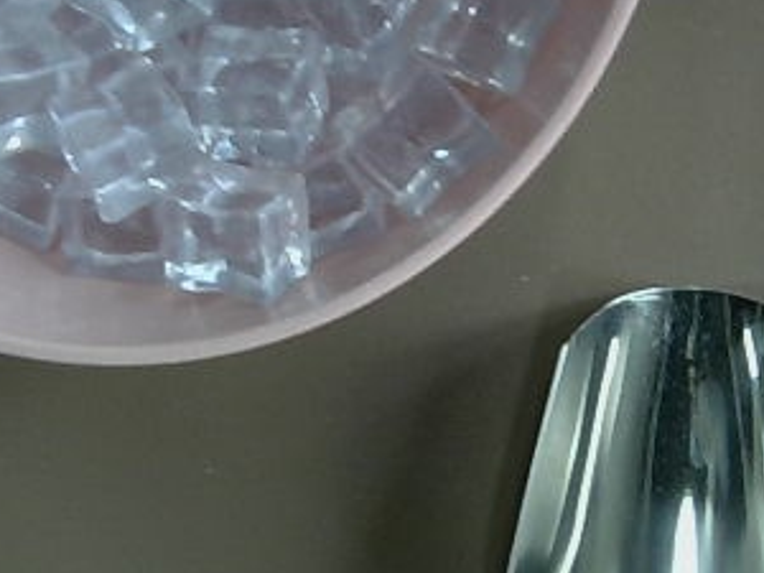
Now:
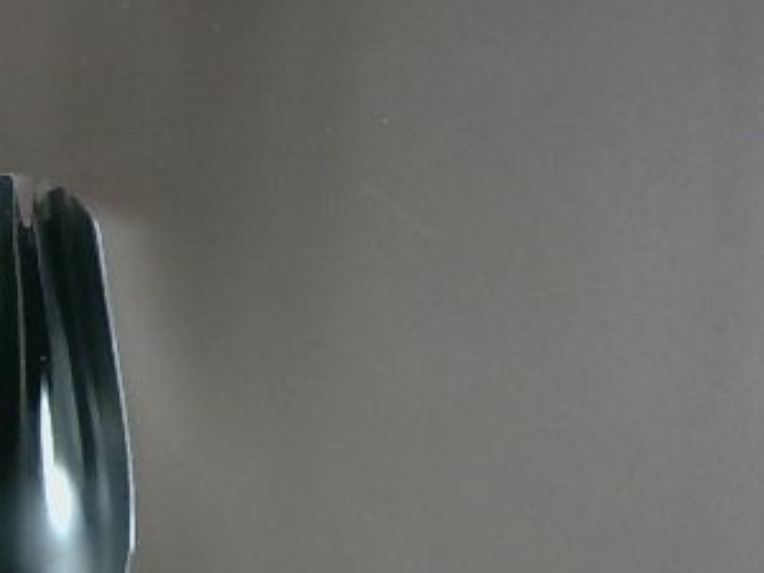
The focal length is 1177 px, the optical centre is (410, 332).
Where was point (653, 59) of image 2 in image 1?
out of view
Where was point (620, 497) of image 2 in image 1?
out of view
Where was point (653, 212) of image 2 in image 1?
out of view
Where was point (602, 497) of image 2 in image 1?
out of view
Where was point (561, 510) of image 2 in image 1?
out of view
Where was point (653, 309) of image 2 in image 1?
out of view
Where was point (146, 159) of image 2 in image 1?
out of view
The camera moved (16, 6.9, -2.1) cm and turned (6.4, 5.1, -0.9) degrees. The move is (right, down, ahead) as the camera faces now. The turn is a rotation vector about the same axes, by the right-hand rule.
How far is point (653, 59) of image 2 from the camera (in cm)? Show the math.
Same point in image 1: out of view, so can't triangulate
Depth: about 33.2 cm
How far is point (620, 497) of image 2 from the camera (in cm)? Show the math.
Same point in image 1: out of view, so can't triangulate
Depth: about 33.8 cm
